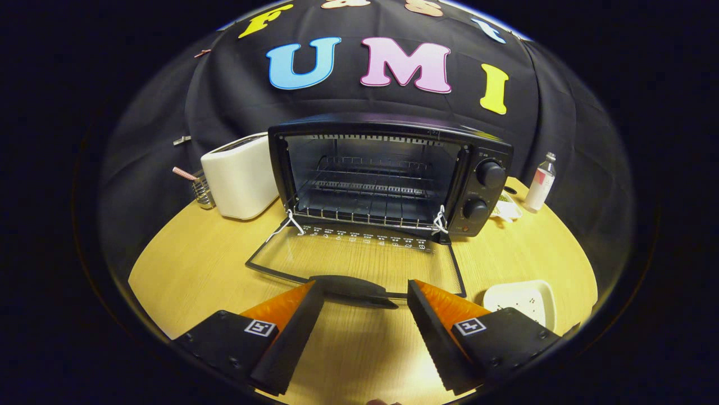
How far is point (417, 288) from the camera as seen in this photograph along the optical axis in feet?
0.409

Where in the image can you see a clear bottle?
(541,183)

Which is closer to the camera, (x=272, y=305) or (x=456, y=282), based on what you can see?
(x=272, y=305)

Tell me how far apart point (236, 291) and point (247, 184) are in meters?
0.210

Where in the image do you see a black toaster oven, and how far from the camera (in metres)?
(478, 169), 0.202 metres

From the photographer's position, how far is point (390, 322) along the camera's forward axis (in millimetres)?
168

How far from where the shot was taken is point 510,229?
0.300 m

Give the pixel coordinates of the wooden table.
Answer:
(196, 264)

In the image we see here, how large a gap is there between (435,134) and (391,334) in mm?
260

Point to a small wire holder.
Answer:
[203, 191]

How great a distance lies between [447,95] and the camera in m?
0.553

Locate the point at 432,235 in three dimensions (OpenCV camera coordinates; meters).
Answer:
(0.108, 0.047, 0.276)

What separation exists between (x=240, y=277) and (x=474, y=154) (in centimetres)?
37.5

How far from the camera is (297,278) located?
0.206 metres

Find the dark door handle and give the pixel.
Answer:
(356, 289)

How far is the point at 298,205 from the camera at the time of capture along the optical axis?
28.6 centimetres

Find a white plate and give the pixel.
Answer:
(522, 301)

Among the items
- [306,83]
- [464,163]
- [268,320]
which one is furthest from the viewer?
[306,83]

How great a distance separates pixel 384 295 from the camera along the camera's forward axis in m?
0.179

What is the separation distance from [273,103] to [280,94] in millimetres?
54

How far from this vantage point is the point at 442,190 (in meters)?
0.260

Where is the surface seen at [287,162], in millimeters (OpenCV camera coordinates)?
(-110, -77, 238)

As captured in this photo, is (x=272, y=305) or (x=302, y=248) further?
(x=302, y=248)
